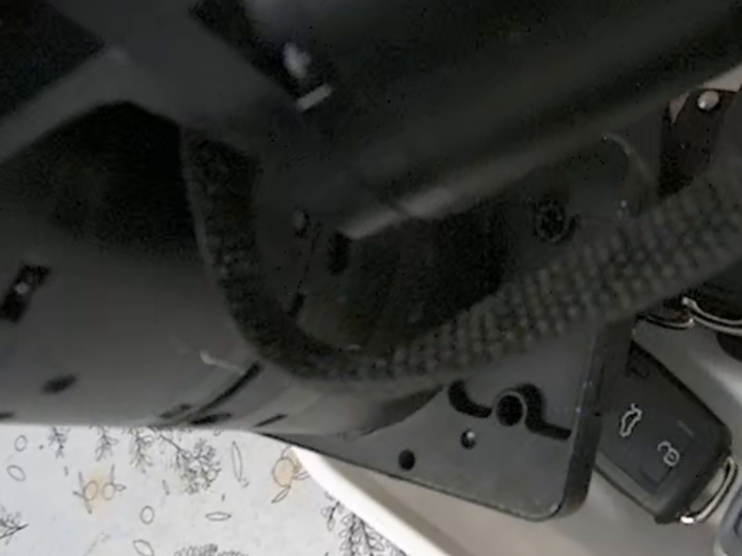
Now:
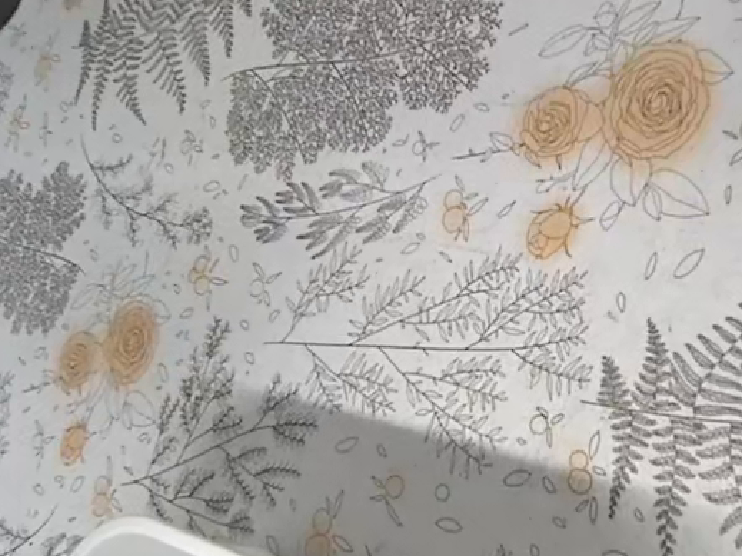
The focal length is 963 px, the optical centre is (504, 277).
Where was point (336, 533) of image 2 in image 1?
hidden
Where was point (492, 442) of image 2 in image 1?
hidden
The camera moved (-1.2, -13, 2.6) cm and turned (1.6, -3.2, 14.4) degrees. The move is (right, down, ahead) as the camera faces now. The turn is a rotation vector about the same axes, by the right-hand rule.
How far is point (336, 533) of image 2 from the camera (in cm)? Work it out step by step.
Same point in image 1: hidden, so can't triangulate
Estimated depth ~ 37.4 cm
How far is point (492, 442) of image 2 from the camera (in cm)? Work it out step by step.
Same point in image 1: hidden, so can't triangulate
Estimated depth ~ 34.4 cm
